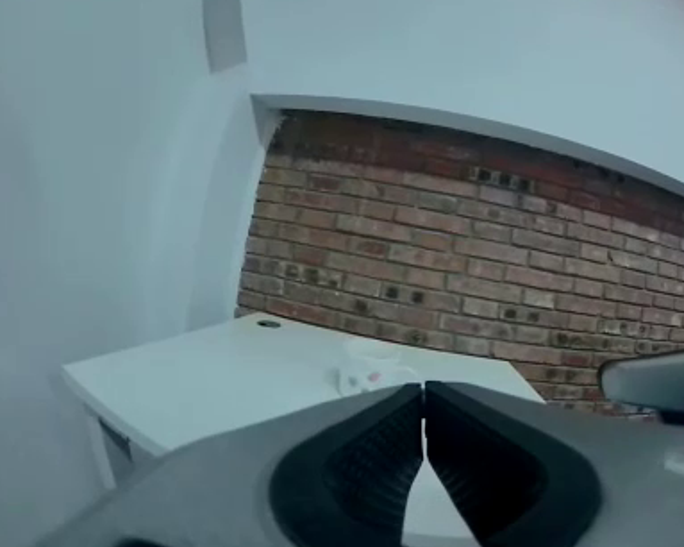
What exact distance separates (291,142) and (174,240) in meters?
0.47

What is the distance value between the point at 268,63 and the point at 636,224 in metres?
1.33

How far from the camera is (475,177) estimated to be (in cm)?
71.3

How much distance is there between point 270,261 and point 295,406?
0.55 meters

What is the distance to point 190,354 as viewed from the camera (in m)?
0.50

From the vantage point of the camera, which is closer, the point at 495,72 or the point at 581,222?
the point at 495,72

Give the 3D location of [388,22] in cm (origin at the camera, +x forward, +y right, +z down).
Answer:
(61.0, 9.3, -74.2)

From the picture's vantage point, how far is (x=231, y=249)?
2.797 feet

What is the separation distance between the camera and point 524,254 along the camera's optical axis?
67.8cm

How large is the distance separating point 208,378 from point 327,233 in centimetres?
52.2

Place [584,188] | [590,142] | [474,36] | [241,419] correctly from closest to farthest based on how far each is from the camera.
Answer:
[241,419], [590,142], [474,36], [584,188]

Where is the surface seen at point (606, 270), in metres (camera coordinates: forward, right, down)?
(0.601, 0.831, 0.003)

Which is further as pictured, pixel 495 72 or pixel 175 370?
pixel 495 72

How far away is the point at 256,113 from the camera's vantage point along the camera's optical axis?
790 mm

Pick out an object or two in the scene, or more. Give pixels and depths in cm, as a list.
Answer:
- cup (358, 376): 41.7 cm

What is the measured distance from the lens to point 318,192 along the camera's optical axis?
838mm

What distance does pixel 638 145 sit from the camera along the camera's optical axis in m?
0.44

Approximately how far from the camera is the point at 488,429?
0.215 feet
